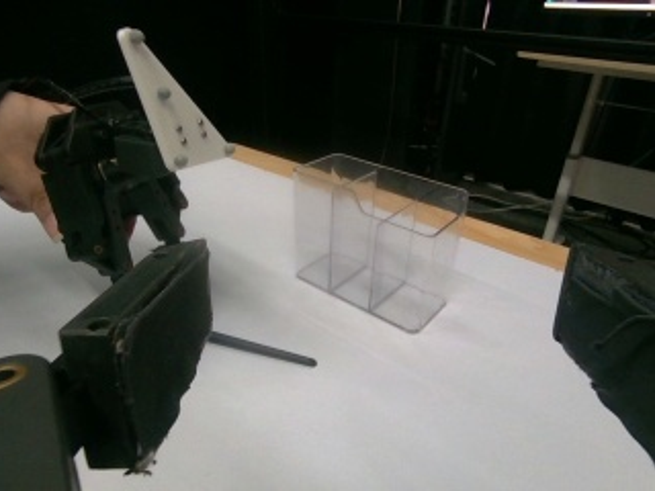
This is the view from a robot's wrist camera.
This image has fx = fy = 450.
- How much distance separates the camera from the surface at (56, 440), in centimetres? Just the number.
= 5
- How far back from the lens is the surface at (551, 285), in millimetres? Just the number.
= 402
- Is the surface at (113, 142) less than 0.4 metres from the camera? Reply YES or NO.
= YES
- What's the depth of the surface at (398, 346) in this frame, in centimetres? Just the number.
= 33
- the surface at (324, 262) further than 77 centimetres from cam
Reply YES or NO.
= NO
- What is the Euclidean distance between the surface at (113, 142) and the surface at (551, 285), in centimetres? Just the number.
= 37
